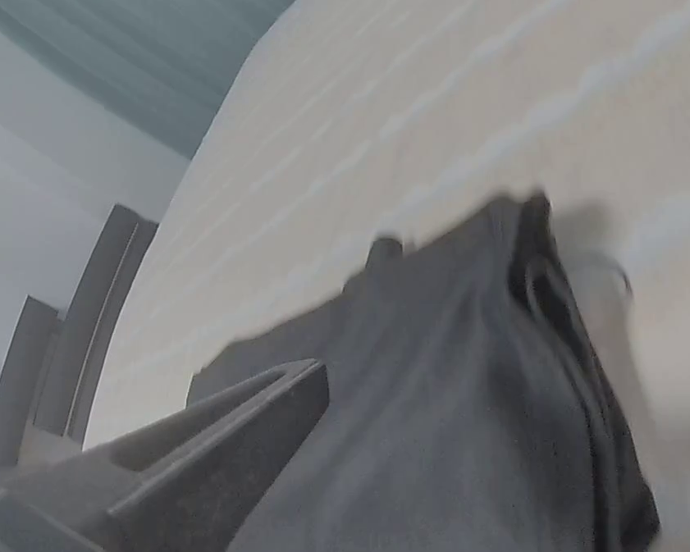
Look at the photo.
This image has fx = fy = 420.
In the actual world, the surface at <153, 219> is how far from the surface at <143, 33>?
99.5 cm.

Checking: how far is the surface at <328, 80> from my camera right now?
43.3 cm.

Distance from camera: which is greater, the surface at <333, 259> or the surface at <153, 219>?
The surface at <153, 219>.

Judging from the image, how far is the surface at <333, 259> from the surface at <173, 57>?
211.9 cm.

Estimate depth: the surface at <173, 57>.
193.3 cm.

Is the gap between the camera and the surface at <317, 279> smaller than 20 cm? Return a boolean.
False

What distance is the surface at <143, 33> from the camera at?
183.1 cm.

